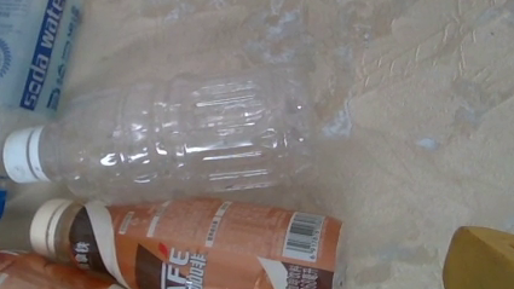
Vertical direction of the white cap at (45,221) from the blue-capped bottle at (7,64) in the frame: down
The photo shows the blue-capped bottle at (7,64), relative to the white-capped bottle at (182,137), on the left.
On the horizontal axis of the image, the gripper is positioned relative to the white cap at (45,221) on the right.
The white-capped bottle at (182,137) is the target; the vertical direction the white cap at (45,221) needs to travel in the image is up.
